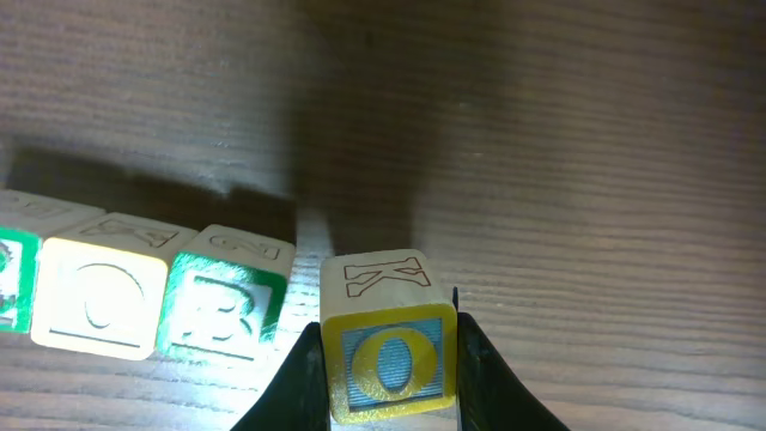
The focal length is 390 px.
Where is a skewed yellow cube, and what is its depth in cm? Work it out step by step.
Pixel: (387, 310)
Endpoints: (324, 342), (454, 326)
Size in the image = sqrt((454 - 324)^2 + (342 - 326)^2) = 131 px
Actual size: about 2.9 cm
Depth = focal length * actual size / size in the image = 390 * 2.9 / 131 = 8.6 cm
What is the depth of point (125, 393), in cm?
13.7
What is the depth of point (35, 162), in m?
0.12
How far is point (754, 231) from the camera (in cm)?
15.7
